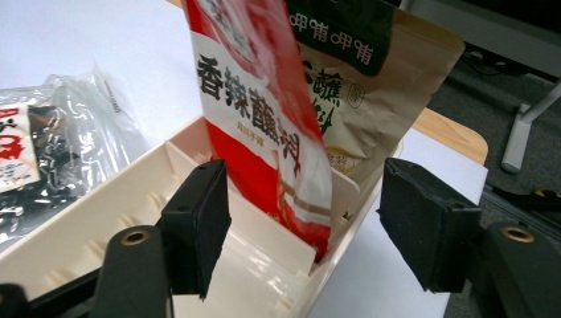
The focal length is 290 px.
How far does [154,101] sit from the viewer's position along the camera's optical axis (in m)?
0.307

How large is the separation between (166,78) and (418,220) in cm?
32.3

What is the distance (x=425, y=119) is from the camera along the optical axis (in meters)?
0.367

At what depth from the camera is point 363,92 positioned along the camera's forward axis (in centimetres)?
14.7

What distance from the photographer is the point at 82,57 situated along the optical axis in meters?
0.338

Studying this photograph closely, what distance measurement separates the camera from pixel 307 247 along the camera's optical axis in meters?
0.162

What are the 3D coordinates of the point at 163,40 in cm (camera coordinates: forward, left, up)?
(37.7, 15.4, 15.6)

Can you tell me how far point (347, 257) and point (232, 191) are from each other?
4.35 inches

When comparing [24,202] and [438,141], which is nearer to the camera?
[24,202]

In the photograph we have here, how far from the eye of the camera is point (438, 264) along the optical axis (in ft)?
0.235

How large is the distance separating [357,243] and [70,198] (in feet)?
0.754

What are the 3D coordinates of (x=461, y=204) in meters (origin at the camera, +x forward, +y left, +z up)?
(0.069, -0.044, -0.011)

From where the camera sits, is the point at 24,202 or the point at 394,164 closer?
the point at 394,164

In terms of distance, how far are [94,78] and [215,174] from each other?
30.4cm

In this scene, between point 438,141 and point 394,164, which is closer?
point 394,164

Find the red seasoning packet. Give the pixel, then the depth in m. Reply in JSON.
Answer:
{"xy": [265, 119], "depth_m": 0.155}

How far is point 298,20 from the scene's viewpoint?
134 millimetres

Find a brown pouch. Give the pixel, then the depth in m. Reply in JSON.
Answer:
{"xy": [371, 100], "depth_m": 0.148}

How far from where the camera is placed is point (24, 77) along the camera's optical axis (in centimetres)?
30.7
